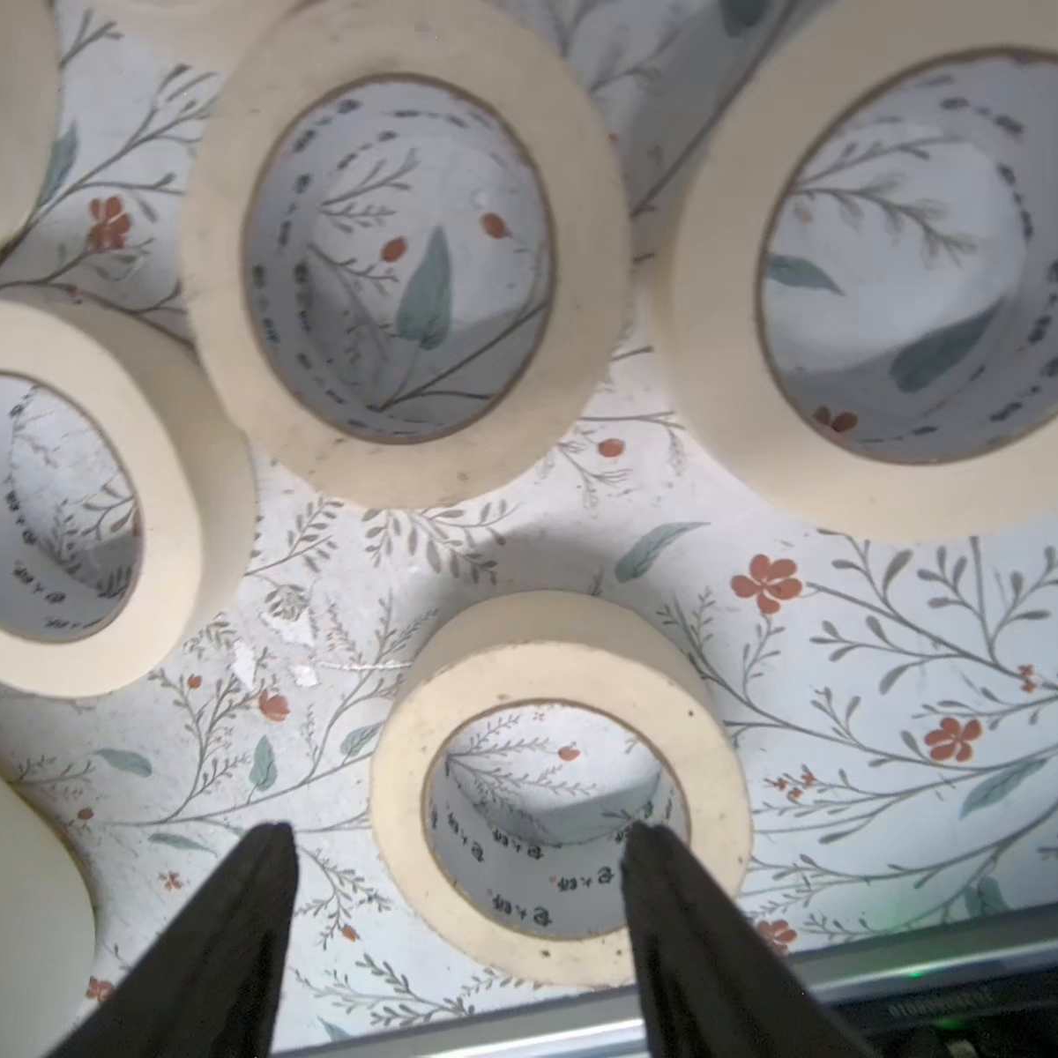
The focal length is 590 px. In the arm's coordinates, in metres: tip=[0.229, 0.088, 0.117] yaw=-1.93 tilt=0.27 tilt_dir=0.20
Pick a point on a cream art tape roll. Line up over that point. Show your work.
Cream art tape roll: at (54, 460)
Going straight down, the gripper lands at: (515, 637)
Offset right in the picture ~ -0.173 m
Offset up in the picture ~ 0.041 m
Picture right, in the arm's axes = (cos(yaw), sin(yaw)) = (cos(-1.93), sin(-1.93)) = (-0.352, -0.936)
Picture up, in the arm's axes = (-sin(yaw), cos(yaw)) = (0.936, -0.352)
Move = offset right * picture right + offset up * picture up = -0.173 * (-0.352, -0.936) + 0.041 * (0.936, -0.352) = (0.099, 0.147) m
Target = tip + move = (0.229, 0.088) + (0.099, 0.147) = (0.328, 0.235) m
Length of the move = sqrt(0.099**2 + 0.147**2) = 0.177 m
Lined up to begin with (within 0.02 m)? 0.177 >= 0.02, so no
